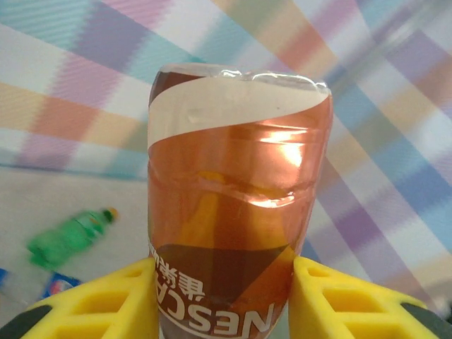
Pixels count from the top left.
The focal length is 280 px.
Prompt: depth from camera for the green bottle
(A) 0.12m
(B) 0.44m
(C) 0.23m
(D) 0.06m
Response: (B)

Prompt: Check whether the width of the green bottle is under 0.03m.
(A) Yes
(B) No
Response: (B)

